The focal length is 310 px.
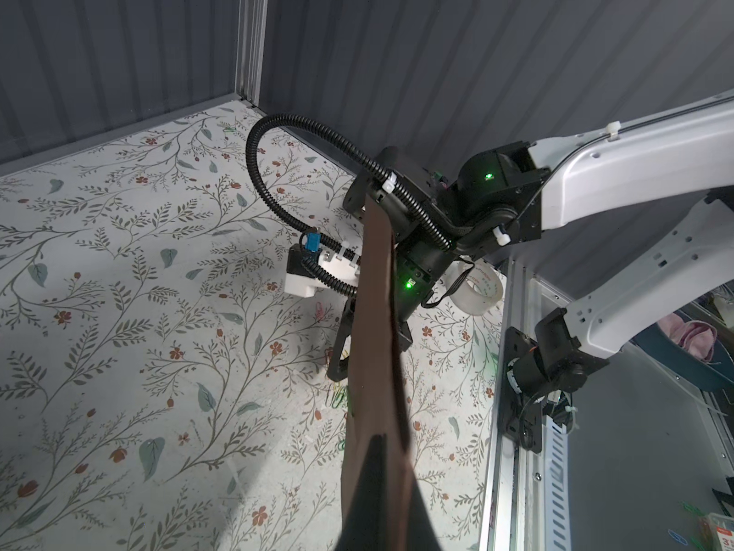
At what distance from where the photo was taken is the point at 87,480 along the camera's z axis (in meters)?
0.278

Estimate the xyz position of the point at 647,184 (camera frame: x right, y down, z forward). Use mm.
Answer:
(231, -70, 241)

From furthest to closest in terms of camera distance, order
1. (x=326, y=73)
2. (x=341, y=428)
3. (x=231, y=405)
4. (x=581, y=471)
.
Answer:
1. (x=326, y=73)
2. (x=581, y=471)
3. (x=341, y=428)
4. (x=231, y=405)

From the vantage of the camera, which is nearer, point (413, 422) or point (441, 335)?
point (413, 422)

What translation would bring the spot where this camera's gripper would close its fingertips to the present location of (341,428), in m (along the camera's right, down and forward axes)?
(-0.035, 0.120, 0.275)

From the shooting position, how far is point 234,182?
545 millimetres

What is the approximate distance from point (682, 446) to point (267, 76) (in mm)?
1123

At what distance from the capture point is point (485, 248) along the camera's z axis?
0.280 meters

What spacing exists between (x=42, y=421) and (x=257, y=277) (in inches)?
9.43

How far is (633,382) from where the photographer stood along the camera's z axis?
61.9 centimetres

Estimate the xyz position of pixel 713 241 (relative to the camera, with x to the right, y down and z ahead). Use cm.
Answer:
(33.9, -3.1, 28.2)

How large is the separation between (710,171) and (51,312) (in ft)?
2.033

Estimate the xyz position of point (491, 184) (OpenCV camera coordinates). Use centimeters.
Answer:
(10.9, -7.4, 26.2)

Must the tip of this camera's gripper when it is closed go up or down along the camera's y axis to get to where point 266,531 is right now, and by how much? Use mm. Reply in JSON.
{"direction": "down", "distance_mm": 175}

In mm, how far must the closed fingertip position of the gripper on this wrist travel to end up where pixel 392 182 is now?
203

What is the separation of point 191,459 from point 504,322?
1.715ft

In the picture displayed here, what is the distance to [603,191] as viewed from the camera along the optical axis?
0.247 m

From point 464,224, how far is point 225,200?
0.400 m

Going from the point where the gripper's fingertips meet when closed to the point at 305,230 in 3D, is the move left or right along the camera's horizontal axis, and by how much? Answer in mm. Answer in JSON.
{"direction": "left", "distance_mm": 68}

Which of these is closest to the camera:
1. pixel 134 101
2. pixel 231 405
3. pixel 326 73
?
pixel 231 405

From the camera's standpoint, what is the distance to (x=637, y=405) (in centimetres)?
58.2

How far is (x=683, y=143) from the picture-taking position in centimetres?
22.0

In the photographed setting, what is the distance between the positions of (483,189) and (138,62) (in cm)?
59.1

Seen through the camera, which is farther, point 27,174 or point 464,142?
point 464,142

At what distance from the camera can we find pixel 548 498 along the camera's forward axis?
40.7 cm

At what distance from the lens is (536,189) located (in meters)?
0.249

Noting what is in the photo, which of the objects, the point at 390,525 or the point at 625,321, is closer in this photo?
the point at 390,525
